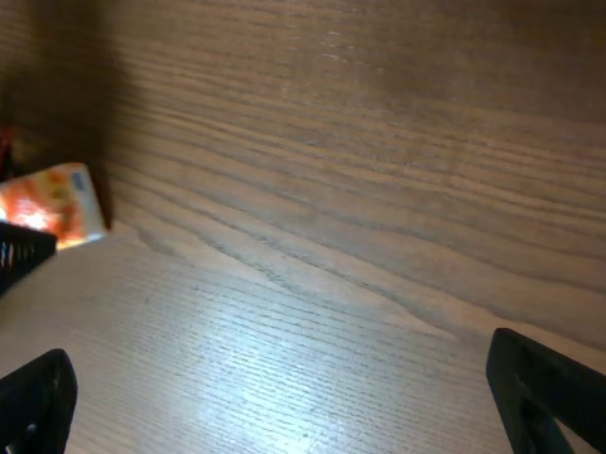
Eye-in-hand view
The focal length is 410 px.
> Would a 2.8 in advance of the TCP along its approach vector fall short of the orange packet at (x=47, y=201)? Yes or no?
yes
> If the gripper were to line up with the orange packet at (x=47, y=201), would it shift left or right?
I'd say left.
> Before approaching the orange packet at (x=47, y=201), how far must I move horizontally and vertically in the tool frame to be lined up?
Move the gripper 5.6 in left and 0.9 in down.
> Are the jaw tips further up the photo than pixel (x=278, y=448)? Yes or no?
Yes.
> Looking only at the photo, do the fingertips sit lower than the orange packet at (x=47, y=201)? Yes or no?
Yes.
